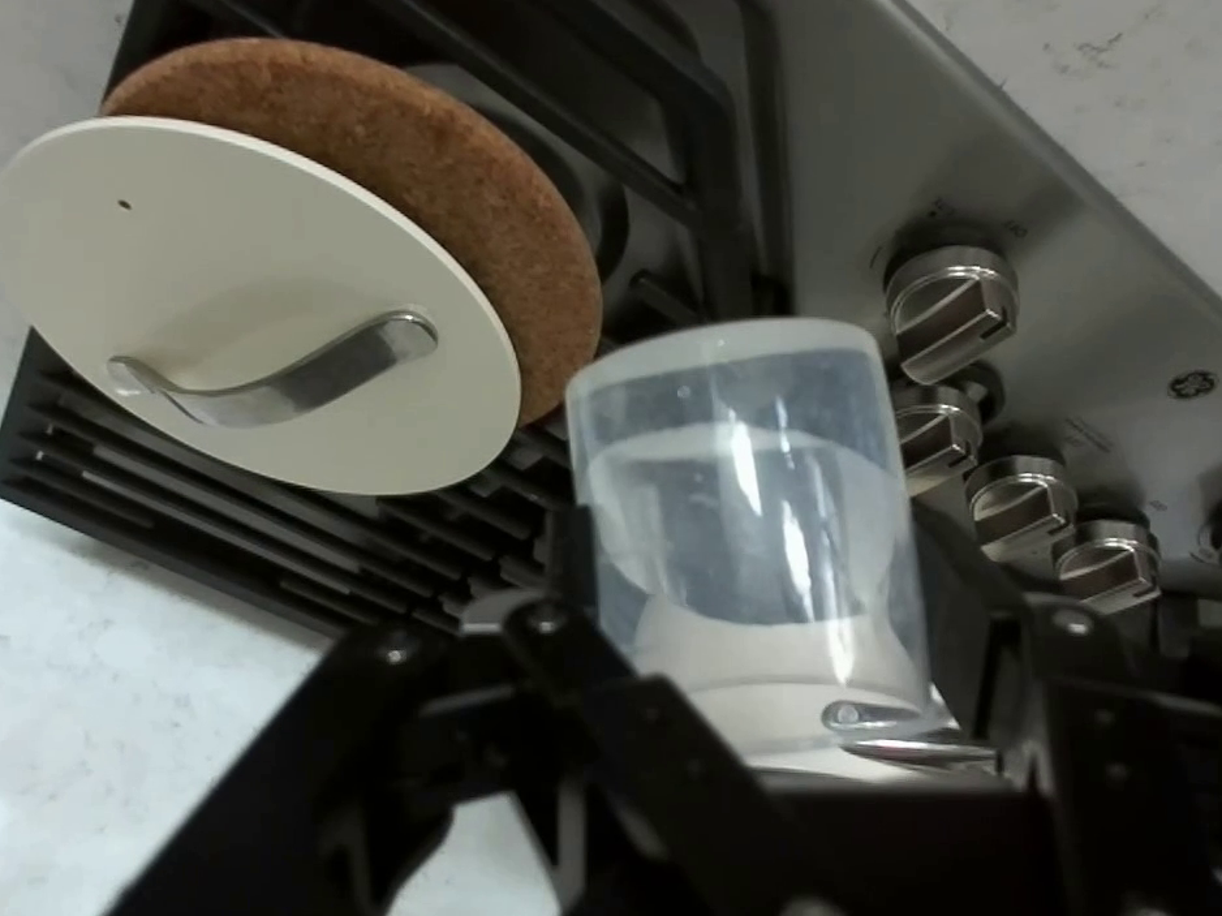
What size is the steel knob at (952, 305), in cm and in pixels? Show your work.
Physical size ≈ 4.1 cm
Edges: (938, 248), (968, 365)
Size in pixels = √((968 - 938)² + (365 - 248)²) = 121 px
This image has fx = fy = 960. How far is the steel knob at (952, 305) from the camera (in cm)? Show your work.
Depth = focal length × physical size / size in pixels = 960 × 4.1 / 121 = 32.5 cm
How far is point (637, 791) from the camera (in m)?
0.086
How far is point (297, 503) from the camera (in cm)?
51.2
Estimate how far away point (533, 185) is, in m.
0.287
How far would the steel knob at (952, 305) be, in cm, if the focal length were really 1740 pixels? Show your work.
Depth = focal length × physical size / size in pixels = 1740 × 4.1 / 121 = 59.0 cm
